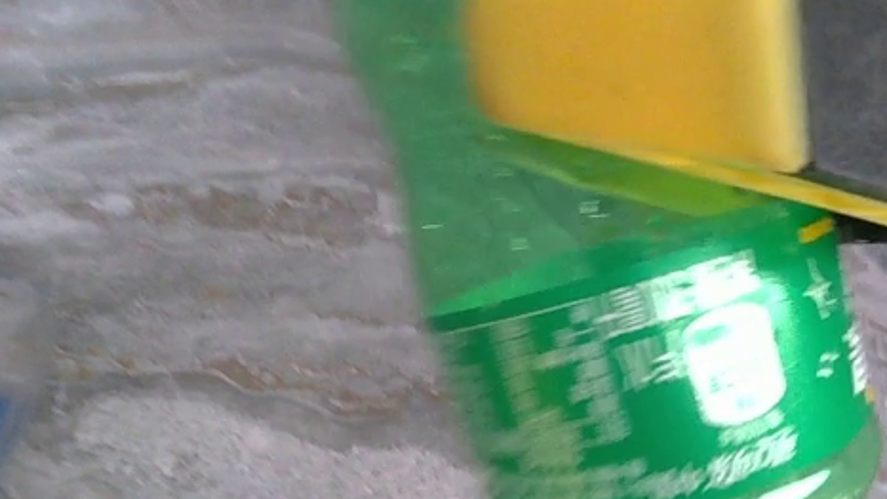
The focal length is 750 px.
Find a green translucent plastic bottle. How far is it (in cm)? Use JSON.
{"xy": [640, 322], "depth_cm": 8.8}
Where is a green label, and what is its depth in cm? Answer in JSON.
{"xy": [674, 383], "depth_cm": 8.9}
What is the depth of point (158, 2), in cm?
43.9
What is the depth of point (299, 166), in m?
0.401
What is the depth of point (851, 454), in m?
0.097
